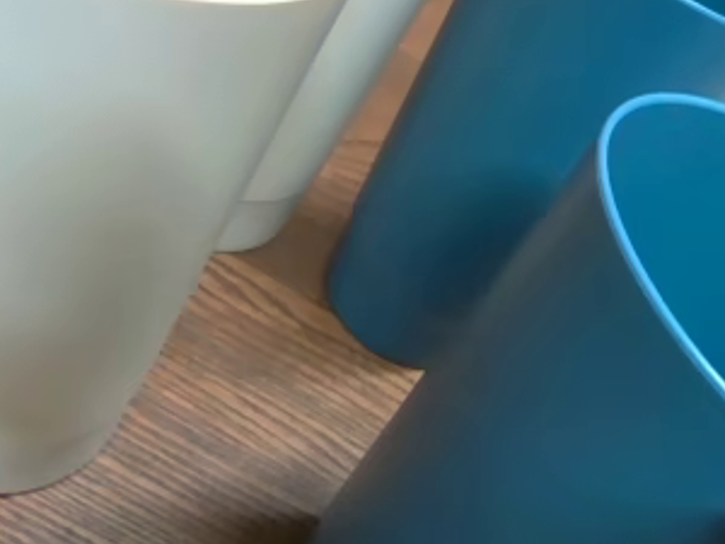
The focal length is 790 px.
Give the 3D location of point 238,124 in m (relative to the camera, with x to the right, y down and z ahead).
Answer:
(-0.020, -0.024, 0.126)

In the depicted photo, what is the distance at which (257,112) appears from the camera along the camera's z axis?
128 mm

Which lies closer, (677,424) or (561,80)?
(677,424)

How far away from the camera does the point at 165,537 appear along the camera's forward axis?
22.2 centimetres

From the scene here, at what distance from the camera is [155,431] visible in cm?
24.2

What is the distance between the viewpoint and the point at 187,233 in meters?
0.14

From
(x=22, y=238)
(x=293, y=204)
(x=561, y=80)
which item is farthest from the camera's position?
(x=293, y=204)

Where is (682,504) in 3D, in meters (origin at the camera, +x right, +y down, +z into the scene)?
(0.040, 0.029, 0.098)

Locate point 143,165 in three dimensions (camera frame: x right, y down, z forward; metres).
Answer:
(-0.034, -0.017, 0.122)

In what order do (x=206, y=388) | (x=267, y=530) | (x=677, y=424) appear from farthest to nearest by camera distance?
(x=206, y=388) > (x=267, y=530) > (x=677, y=424)

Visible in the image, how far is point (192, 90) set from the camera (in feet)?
0.37

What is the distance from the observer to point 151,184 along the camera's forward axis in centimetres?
12.6

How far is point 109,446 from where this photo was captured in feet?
0.76

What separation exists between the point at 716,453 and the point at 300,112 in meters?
0.18

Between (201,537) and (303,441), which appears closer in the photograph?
(201,537)

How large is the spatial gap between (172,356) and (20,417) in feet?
0.28

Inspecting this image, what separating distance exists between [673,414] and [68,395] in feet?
0.43

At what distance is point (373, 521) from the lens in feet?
0.53

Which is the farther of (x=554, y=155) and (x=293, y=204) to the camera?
(x=293, y=204)

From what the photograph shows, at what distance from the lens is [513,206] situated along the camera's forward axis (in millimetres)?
238

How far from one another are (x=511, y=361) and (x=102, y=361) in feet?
0.30

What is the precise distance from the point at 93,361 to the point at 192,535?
83 mm
